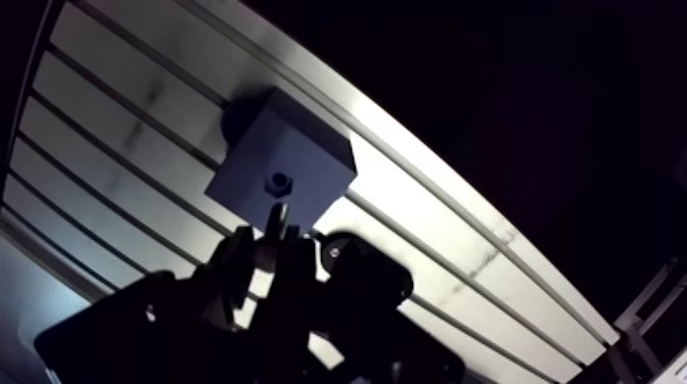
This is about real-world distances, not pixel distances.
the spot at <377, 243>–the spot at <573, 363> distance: 39.5 cm
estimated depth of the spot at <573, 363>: 47.8 cm
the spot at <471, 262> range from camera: 37.6 cm
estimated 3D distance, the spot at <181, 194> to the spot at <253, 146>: 12.7 cm
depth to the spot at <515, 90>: 117.2 cm
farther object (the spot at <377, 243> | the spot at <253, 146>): the spot at <377, 243>
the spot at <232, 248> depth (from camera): 15.0 cm
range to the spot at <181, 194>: 33.1 cm
